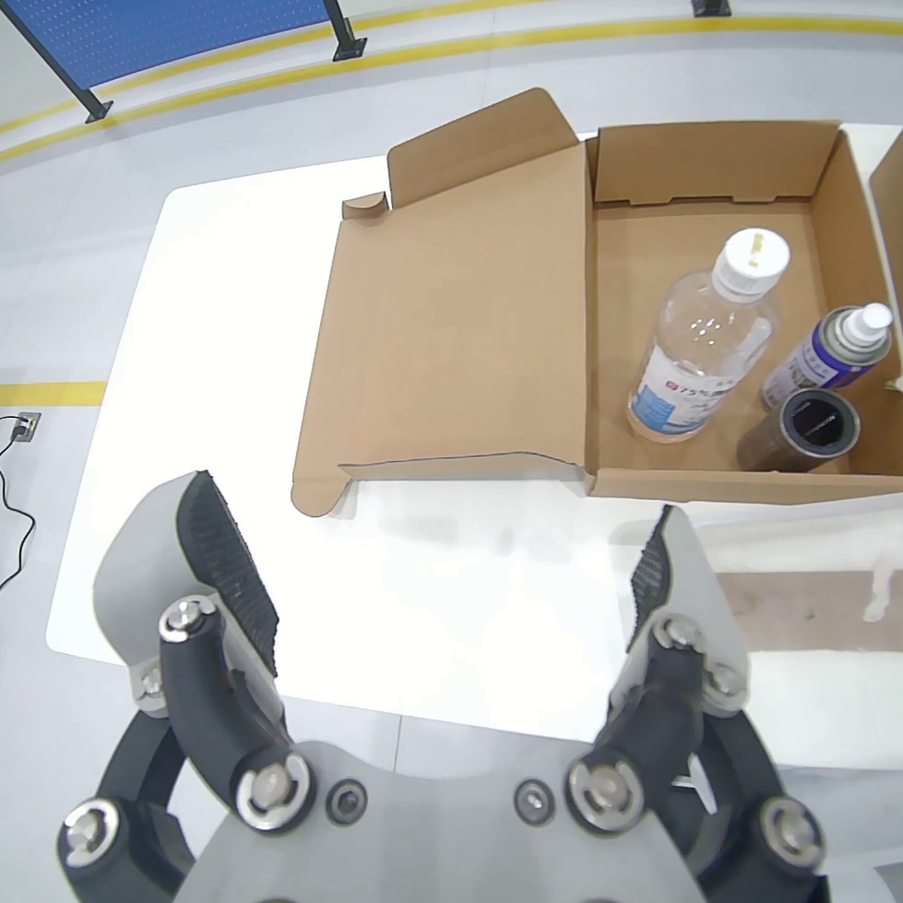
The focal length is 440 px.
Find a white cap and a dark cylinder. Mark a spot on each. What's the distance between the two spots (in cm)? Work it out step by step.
White cap: at (754, 258), depth ≈ 20.2 cm
Dark cylinder: at (812, 427), depth ≈ 29.7 cm
Offset in the image plane ≈ 12.5 cm
Depth offset = 29.7 − 20.2 = 9.5 cm
Total distance = √(offset in the image plane² + depth offset²) = √(12.5² + 9.5²) = 15.7 cm
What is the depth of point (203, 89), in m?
1.95
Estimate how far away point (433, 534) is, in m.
0.39
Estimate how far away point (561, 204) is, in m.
0.38
